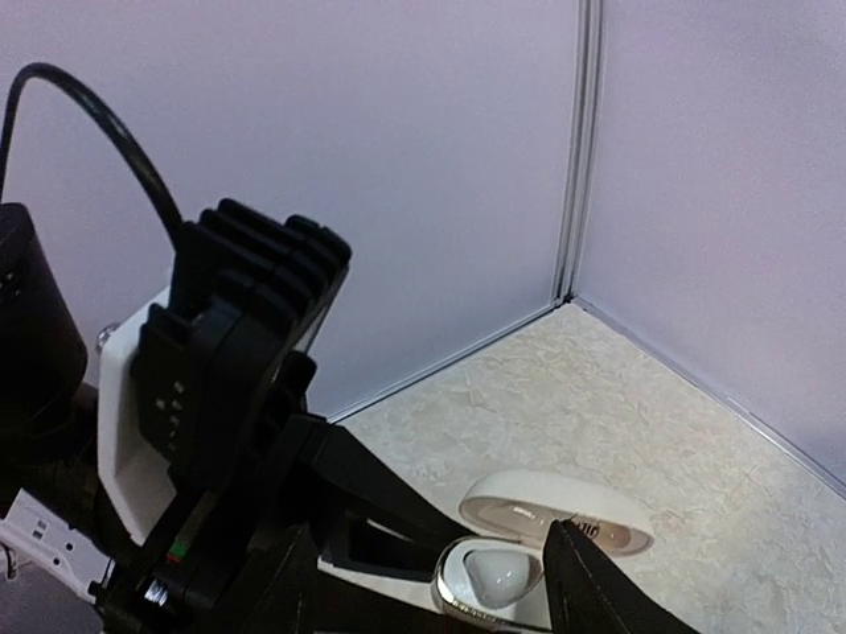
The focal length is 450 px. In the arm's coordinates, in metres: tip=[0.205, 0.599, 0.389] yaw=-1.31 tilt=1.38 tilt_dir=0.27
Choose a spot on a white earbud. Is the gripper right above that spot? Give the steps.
White earbud: pixel (504, 575)
Spot straight below the gripper: (433, 569)
Offset right in the image ≈ 0.018 m
Offset up in the image ≈ -0.003 m
Image right, in the arm's axes = (cos(yaw), sin(yaw)) = (cos(-1.31), sin(-1.31)) = (0.258, -0.966)
Image up, in the arm's axes = (-sin(yaw), cos(yaw)) = (0.966, 0.258)
Move = offset right × image right + offset up × image up = 0.018 × (0.258, -0.966) + (-0.003) × (0.966, 0.258) = (0.002, -0.018) m
New position = tip + move = (0.205, 0.599) + (0.002, -0.018) = (0.207, 0.581) m
Length of the move = √(0.002² + (-0.018)²) = 0.018 m
Lined up (within 0.02 m)? 0.018 < 0.02, so yes
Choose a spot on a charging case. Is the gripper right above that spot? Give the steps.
Charging case: pixel (516, 505)
Spot straight below the gripper: (433, 569)
Offset right in the image ≈ 0.022 m
Offset up in the image ≈ 0.011 m
Image right, in the arm's axes = (cos(yaw), sin(yaw)) = (cos(-1.31), sin(-1.31)) = (0.258, -0.966)
Image up, in the arm's axes = (-sin(yaw), cos(yaw)) = (0.966, 0.258)
Move = offset right × image right + offset up × image up = 0.022 × (0.258, -0.966) + 0.011 × (0.966, 0.258) = (0.016, -0.018) m
New position = tip + move = (0.205, 0.599) + (0.016, -0.018) = (0.221, 0.581) m
Length of the move = √(0.016² + (-0.018)²) = 0.024 m
Lined up (within 0.02 m)? 0.024 ≥ 0.02, so no
